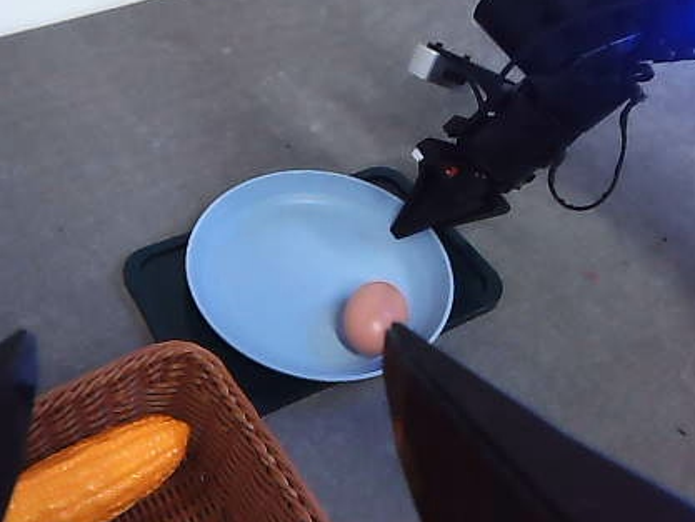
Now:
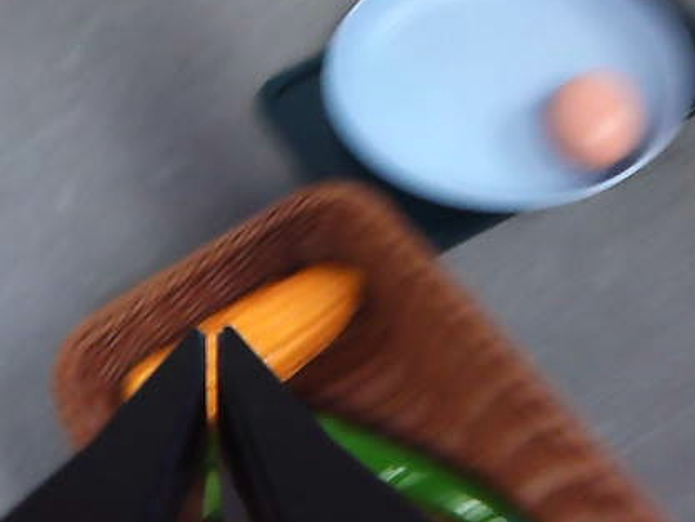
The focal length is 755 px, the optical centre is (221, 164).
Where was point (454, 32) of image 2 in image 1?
[291, 234]
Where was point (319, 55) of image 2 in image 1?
[183, 235]
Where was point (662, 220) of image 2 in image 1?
hidden
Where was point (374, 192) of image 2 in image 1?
[212, 358]
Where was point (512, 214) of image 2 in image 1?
[322, 389]
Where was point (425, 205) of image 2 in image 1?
[253, 374]
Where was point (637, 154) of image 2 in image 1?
hidden
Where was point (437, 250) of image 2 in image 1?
[259, 414]
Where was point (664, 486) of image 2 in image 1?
out of view
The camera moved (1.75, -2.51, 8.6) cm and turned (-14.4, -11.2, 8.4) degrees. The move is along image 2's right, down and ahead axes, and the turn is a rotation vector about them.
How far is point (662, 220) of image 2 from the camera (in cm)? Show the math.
In image 1: hidden, so can't triangulate
Depth ≈ 43.6 cm
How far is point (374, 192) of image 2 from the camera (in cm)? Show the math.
In image 1: (212, 358)
Lens distortion: small
Corrected for the turn = (212, 358) rotated by (14.4, 11.2, -8.4) degrees = (374, 154)
Parallax in y = 154 - 192 = -38 px
Pixels from centre = 154 - 164 = -10 px
Depth = (focal length × move down - pixels from centre × move ahead) / parallax = (755 × (-2.51) - (-10) × 8.6) / (-38) = (-1895.05 - (-86)) / (-38) = -1809.05 / (-38) = 47.6 cm
